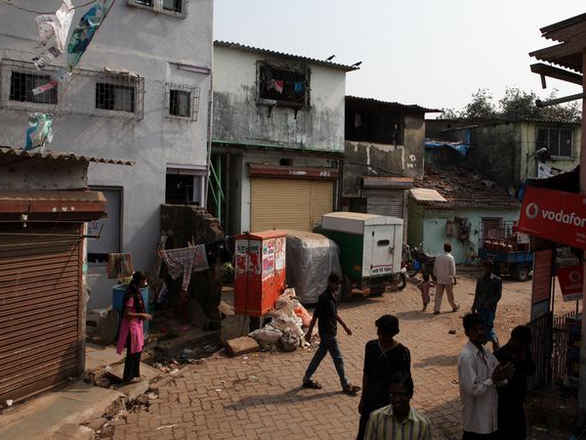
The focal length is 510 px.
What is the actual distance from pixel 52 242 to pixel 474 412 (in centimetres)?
577

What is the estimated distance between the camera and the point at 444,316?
12794 mm

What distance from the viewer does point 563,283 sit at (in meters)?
7.79

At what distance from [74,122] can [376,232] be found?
26.2 ft

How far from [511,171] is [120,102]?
1897cm

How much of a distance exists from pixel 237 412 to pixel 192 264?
13.8ft

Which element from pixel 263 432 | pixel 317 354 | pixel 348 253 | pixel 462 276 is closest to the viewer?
pixel 263 432

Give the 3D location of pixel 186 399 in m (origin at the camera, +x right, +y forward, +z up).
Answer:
(-1.52, 7.34, -2.55)

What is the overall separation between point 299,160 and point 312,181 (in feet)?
2.85

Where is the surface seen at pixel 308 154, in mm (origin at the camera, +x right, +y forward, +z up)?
(540, 18024, 2289)

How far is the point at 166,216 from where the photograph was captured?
12.7 meters

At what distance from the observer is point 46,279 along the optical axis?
709 cm

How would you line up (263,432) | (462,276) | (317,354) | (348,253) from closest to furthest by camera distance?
(263,432), (317,354), (348,253), (462,276)

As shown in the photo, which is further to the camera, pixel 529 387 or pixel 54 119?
pixel 54 119

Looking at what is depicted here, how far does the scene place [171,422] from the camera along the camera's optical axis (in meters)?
6.61

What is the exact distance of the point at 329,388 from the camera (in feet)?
25.2

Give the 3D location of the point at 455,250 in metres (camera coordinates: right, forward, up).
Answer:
(7.16, 22.23, -1.35)

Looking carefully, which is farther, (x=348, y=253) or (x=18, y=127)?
(x=348, y=253)

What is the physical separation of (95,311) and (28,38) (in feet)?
19.9

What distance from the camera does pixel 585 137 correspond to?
6352 millimetres

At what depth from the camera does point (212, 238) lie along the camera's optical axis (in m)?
10.7

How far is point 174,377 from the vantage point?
8.18 m

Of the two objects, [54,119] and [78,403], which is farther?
[54,119]
